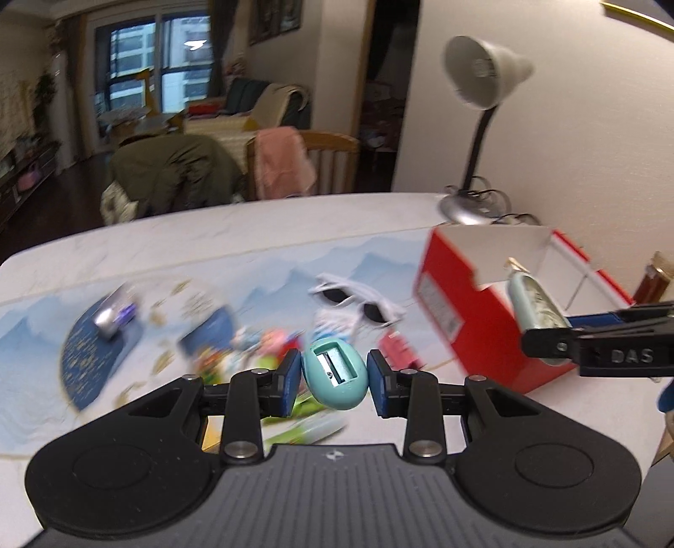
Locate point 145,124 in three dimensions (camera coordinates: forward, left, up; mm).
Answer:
(2964, 2255, 1880)

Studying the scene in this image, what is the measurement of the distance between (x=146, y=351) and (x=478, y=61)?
2.253 feet

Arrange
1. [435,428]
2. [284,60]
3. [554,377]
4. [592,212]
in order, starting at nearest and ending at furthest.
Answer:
[435,428] → [554,377] → [592,212] → [284,60]

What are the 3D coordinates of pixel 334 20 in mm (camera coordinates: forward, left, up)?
(1571, -9, 1739)

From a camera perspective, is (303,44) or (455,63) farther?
(303,44)

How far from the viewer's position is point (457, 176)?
1.001 metres

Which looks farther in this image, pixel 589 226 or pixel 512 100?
pixel 512 100

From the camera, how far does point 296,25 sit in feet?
6.256

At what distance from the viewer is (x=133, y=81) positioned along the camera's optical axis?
325.0cm

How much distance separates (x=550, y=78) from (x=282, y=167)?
0.986 metres

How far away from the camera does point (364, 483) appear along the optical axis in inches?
1.98

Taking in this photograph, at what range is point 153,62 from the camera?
10.558 ft

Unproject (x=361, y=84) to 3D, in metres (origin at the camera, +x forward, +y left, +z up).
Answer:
(1.951, -0.201, 1.416)

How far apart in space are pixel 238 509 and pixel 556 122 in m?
0.944

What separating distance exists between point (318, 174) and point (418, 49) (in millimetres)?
696

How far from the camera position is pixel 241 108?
2984 millimetres

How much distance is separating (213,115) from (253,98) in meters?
0.437

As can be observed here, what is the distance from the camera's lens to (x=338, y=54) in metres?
1.749

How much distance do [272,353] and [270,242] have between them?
0.863ft

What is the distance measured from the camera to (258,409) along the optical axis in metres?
0.079

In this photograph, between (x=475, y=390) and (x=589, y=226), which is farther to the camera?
(x=589, y=226)

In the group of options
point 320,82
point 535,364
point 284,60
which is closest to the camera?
point 535,364

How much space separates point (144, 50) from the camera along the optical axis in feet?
9.996
